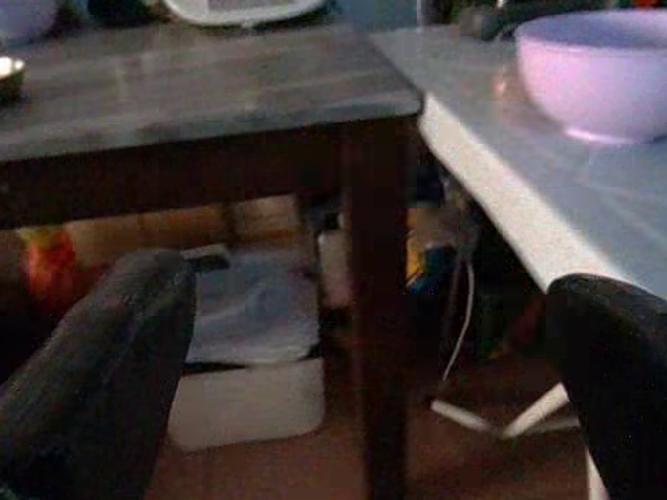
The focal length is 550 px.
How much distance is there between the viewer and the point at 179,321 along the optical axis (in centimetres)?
9.2

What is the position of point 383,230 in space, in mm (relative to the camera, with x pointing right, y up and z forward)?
(53, 21, 578)

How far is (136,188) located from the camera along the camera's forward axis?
517 mm

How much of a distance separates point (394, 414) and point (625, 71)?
563mm

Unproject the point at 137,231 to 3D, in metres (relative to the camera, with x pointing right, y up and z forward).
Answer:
(-0.378, 0.035, 1.043)

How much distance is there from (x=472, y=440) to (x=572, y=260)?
2.831ft

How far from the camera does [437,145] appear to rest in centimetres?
45.5

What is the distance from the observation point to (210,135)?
47.9 centimetres

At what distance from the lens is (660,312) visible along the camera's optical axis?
0.078m

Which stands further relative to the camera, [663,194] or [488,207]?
[488,207]

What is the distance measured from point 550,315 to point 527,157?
0.261 meters

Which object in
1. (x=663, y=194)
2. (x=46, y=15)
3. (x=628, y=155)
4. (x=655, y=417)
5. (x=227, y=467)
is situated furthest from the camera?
(x=227, y=467)

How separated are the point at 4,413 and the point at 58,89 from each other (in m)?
0.634

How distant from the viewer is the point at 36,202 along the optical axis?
512 millimetres

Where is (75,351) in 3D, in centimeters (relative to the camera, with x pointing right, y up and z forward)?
(-3.2, -1.3, 6.7)

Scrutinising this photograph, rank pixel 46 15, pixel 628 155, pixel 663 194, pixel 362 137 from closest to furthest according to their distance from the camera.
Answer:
1. pixel 663 194
2. pixel 628 155
3. pixel 362 137
4. pixel 46 15

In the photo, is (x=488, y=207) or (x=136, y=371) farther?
(x=488, y=207)

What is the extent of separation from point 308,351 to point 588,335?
0.865 metres

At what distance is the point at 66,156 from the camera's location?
18.97 inches

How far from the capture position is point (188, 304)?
0.097 metres

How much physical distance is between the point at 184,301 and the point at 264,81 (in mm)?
500

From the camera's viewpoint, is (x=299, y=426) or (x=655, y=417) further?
(x=299, y=426)

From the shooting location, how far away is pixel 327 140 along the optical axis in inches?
19.94
